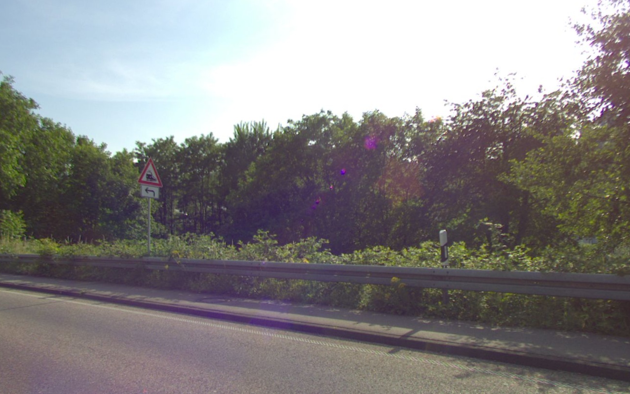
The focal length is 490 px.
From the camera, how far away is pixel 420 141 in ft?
110

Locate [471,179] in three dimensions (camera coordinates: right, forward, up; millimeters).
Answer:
(9288, 29865, 978)

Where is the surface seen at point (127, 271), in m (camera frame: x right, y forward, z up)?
(-5.11, 12.83, -1.96)

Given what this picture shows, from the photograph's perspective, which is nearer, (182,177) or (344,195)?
(344,195)

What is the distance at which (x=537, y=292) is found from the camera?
22.2 feet

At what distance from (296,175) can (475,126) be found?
1592 cm

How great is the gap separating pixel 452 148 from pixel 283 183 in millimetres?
13498

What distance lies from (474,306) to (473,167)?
76.7ft

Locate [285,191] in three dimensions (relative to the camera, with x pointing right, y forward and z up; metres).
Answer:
(-2.32, 38.38, 0.37)

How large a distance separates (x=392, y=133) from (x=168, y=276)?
24.8m

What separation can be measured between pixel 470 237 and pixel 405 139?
842 cm

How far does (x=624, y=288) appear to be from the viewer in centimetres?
626

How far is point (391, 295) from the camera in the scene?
7993 millimetres

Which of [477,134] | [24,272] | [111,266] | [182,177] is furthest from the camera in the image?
[182,177]

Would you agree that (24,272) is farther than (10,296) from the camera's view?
Yes

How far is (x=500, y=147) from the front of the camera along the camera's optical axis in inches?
1339

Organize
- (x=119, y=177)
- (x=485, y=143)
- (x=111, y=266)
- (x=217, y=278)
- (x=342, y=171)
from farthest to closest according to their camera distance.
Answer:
(x=119, y=177), (x=342, y=171), (x=485, y=143), (x=111, y=266), (x=217, y=278)

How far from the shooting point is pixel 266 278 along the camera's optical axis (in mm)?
9729

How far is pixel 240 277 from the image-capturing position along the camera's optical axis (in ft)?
33.3

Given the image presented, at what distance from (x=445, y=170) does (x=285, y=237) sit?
12.4m

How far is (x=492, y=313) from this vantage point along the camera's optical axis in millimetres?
7043

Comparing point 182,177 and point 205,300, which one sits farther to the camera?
point 182,177

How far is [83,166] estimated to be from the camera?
39.5 metres
